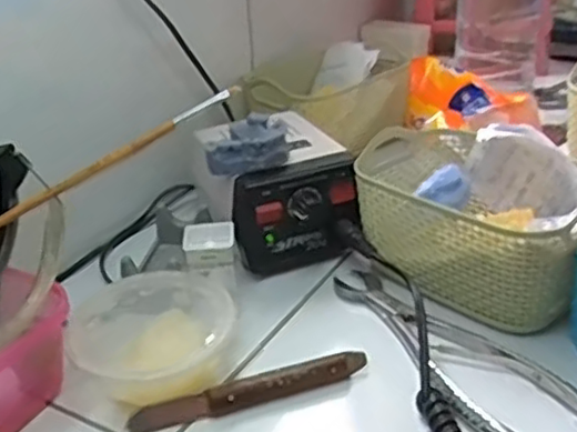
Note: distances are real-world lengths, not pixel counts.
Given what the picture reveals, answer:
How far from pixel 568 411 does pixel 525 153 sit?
0.193 metres

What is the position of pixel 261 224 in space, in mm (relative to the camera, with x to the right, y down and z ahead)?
(-20, 6, 544)

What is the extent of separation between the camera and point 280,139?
542 mm

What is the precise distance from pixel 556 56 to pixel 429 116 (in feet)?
1.030

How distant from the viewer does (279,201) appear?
53.7cm

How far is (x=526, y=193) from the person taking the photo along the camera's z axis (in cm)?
55.2

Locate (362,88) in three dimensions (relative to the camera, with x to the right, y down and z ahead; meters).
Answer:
(0.074, -0.129, 0.739)

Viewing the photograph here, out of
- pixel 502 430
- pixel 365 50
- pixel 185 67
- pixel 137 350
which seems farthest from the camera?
pixel 365 50

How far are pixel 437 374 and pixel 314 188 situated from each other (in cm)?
16.8

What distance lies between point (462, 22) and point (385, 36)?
0.153 metres

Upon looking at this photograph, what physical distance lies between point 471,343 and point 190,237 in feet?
0.659

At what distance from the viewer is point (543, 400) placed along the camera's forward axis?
436 mm

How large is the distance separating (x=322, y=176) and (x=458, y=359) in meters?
0.161

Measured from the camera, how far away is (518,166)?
548mm

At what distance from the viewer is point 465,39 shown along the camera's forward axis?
0.776 m

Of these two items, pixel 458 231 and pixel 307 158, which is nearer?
pixel 458 231

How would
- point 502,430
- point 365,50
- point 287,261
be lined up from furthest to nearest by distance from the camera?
point 365,50, point 287,261, point 502,430

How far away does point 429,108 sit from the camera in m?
0.767

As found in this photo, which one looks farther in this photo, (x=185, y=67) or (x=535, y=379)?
(x=185, y=67)

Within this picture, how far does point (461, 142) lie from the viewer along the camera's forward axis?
587 mm

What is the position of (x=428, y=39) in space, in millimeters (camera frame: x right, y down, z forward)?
(179, -225, 933)

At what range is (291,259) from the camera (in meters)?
0.561
